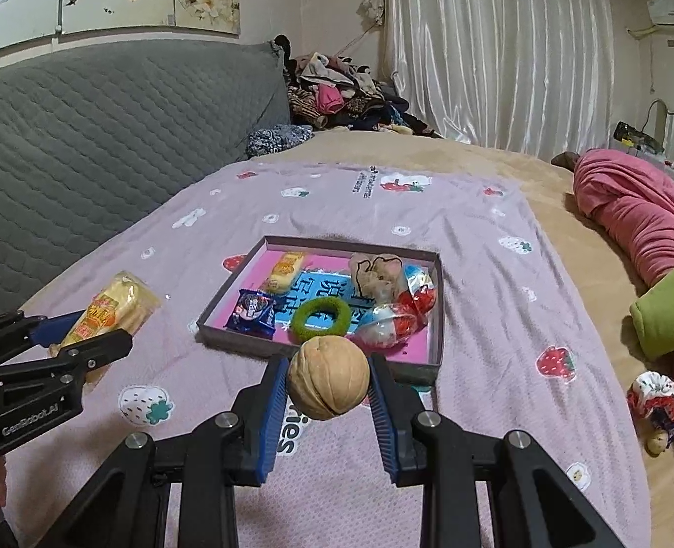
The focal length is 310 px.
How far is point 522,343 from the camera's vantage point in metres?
0.339

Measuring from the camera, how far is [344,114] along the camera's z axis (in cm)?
169.3

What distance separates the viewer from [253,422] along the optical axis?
7.2 cm

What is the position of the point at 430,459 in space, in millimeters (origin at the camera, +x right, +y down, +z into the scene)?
(22, 43, 59)

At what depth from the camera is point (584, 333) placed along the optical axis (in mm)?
342

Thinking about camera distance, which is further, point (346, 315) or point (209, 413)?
point (346, 315)

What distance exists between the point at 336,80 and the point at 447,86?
3.172 feet

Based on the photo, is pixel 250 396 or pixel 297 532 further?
pixel 297 532

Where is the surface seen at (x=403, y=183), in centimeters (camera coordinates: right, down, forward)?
(18.3, -24.8, 79.9)

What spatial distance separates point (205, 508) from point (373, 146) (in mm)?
1346

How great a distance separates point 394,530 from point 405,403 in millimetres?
198

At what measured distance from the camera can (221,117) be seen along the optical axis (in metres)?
1.067

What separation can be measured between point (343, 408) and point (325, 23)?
9.659 feet

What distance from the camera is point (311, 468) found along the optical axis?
0.233 meters

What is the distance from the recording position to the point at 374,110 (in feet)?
5.689

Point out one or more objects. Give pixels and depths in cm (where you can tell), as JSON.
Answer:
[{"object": "grey quilted headboard", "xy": [59, 119]}, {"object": "small yellow snack", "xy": [285, 271], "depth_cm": 44.6}, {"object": "green ring", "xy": [321, 317]}, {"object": "walnut", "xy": [328, 378], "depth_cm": 10.0}, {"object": "blue cookie packet", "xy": [253, 311], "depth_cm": 38.2}, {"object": "small red-white toy", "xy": [655, 403]}]

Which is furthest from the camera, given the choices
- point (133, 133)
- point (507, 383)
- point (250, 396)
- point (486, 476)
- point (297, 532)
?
point (133, 133)

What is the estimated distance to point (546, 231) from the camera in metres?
0.599
